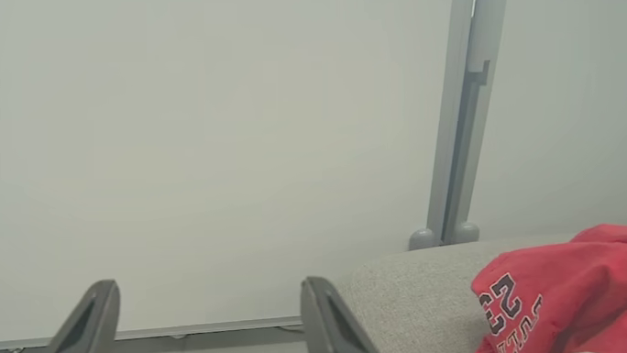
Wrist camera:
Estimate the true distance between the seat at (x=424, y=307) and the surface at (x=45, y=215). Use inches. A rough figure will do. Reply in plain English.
approx 24 inches
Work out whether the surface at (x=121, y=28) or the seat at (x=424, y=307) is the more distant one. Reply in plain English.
That's the surface at (x=121, y=28).
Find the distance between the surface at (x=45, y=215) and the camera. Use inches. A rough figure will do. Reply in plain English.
Around 27 inches.
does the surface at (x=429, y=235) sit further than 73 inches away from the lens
no
